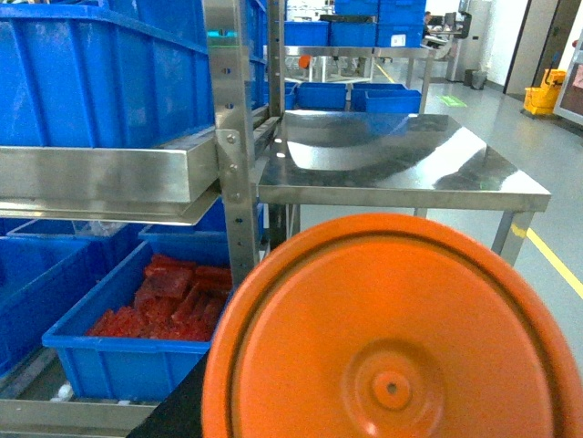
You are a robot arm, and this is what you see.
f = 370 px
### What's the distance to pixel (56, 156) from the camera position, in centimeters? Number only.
45.8

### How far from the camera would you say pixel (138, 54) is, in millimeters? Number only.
503

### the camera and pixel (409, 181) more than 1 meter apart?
No.

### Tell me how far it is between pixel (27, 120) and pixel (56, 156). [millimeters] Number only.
59

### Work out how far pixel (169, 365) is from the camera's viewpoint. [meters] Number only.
0.732

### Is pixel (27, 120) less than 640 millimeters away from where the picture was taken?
Yes.

